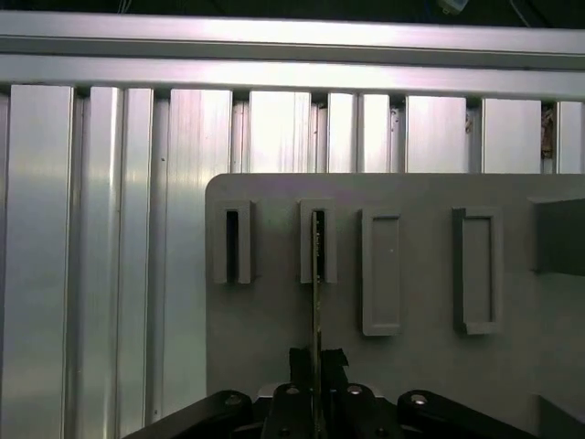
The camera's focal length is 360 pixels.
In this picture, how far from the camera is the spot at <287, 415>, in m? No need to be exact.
0.10 m from the camera.

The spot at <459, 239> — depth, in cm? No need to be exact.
That's 17 cm.

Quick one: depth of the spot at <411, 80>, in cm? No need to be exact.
It's about 18 cm away.

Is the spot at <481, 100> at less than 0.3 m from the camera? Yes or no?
Yes.

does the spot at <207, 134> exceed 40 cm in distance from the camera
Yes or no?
No.

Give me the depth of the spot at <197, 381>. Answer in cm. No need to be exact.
Roughly 18 cm.

